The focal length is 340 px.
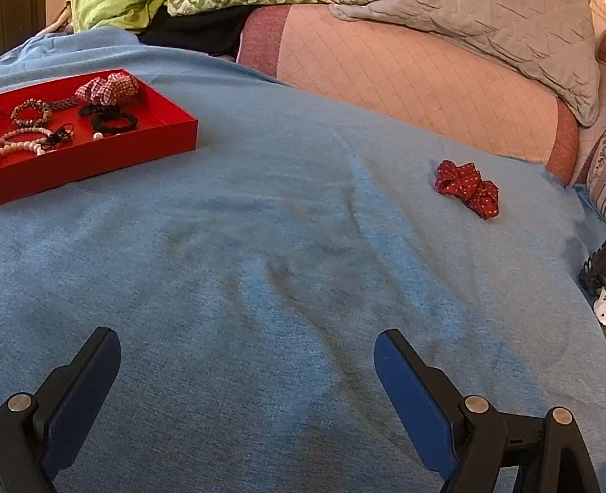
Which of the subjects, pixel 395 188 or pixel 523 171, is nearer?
pixel 395 188

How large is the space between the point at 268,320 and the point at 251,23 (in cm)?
66.6

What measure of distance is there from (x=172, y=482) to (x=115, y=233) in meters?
0.178

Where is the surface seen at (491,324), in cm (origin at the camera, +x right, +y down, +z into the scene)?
(15.6, 6.3, 24.4)

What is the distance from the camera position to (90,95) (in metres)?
0.359

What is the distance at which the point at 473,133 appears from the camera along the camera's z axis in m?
0.618

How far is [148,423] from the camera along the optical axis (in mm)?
137

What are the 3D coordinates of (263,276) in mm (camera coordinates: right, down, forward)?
(-27, 20, 231)

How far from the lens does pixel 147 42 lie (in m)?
0.603

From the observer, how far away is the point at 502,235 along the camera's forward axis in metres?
0.361

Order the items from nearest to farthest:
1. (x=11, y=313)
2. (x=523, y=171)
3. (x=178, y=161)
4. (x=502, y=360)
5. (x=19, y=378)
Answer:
(x=19, y=378)
(x=11, y=313)
(x=502, y=360)
(x=178, y=161)
(x=523, y=171)

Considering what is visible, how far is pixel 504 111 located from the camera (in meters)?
0.586

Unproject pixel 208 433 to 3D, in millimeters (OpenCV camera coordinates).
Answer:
(-42, 91, 143)

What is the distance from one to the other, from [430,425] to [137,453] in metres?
0.129

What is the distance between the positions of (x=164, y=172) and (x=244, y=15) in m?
0.532

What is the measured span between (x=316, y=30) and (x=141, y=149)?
18.90 inches

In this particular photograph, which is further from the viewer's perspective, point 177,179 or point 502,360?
point 177,179

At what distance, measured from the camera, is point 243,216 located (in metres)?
0.275

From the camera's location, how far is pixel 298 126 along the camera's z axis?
0.450 m

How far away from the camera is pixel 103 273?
0.195 metres

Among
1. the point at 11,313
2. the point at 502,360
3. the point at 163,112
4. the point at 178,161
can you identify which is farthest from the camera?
the point at 163,112

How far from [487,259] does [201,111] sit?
1.307 feet

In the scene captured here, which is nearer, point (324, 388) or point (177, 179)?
point (324, 388)
